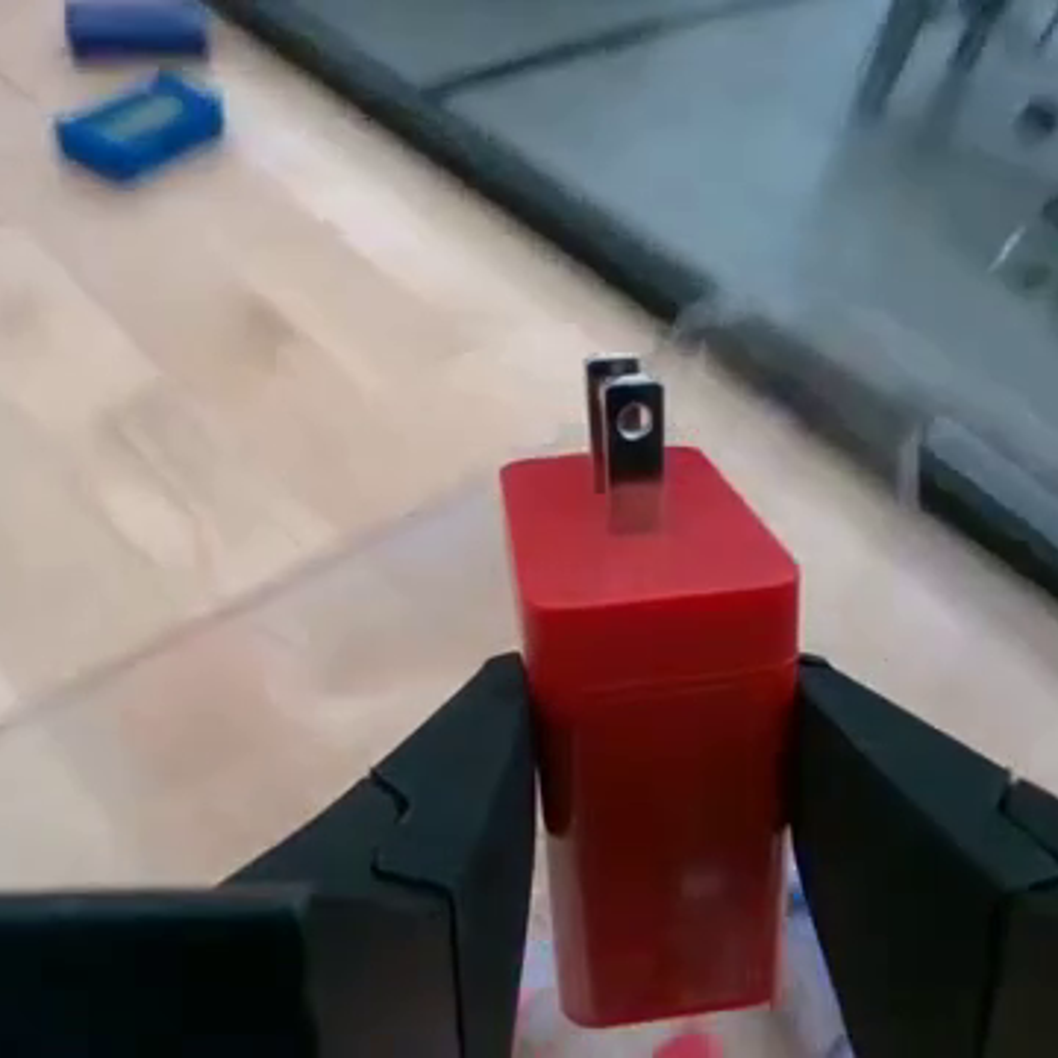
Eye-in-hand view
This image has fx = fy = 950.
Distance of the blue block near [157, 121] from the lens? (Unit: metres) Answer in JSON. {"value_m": 0.386}
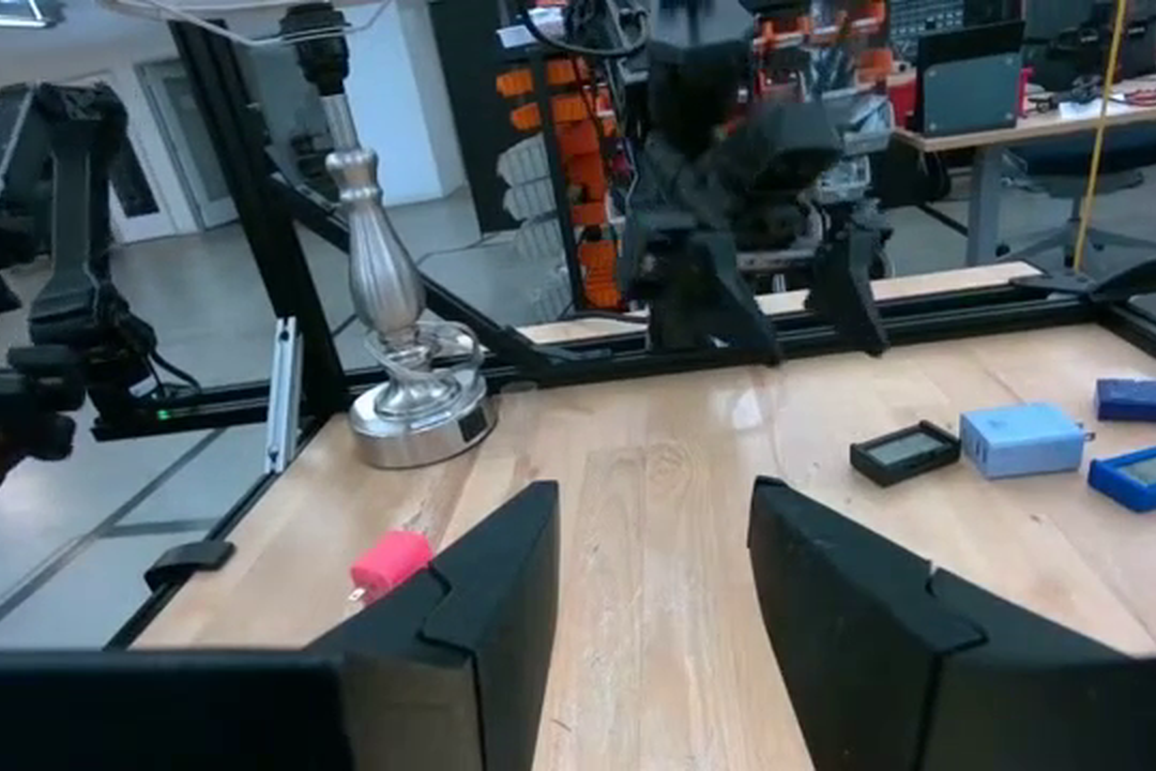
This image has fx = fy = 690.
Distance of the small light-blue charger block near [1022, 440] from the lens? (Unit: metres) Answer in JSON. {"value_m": 0.406}
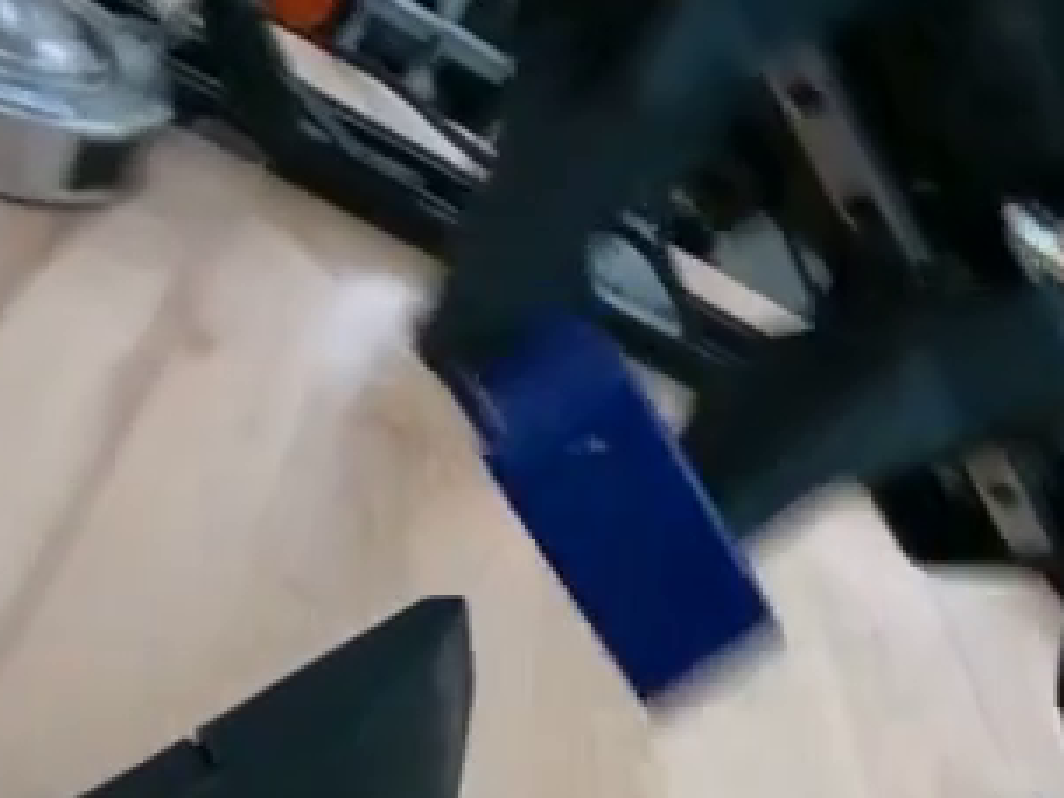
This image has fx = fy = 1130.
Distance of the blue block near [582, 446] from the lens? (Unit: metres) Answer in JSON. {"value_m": 0.114}
